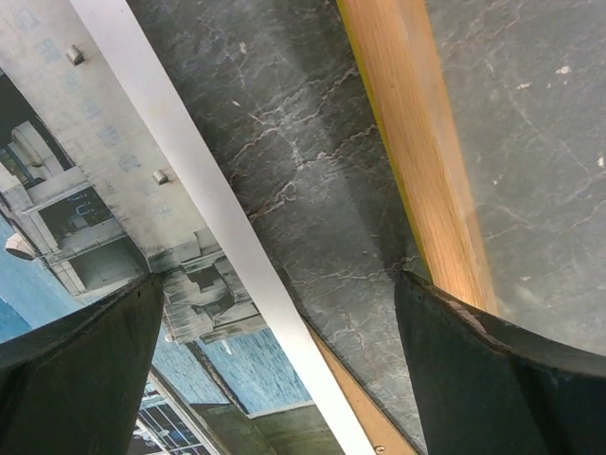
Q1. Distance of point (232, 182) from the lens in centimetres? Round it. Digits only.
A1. 14

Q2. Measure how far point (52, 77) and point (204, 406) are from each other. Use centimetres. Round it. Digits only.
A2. 15

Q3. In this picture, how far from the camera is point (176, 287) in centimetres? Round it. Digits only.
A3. 15

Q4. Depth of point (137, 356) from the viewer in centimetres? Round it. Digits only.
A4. 12

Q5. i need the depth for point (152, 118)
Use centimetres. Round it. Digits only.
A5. 12

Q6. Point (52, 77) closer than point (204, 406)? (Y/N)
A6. Y

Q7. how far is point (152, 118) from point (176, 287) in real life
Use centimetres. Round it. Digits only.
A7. 6

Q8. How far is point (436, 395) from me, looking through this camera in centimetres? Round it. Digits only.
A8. 11

